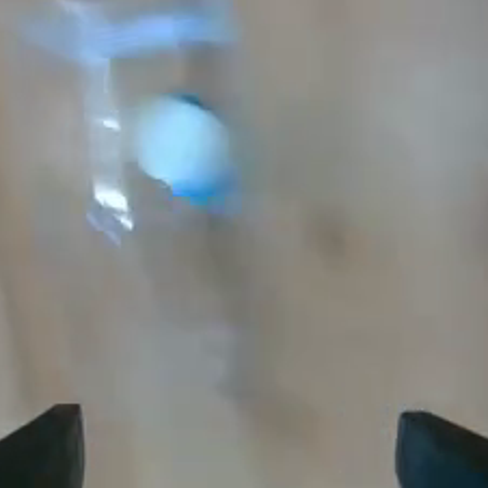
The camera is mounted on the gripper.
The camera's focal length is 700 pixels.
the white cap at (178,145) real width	4cm
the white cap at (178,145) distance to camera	33cm
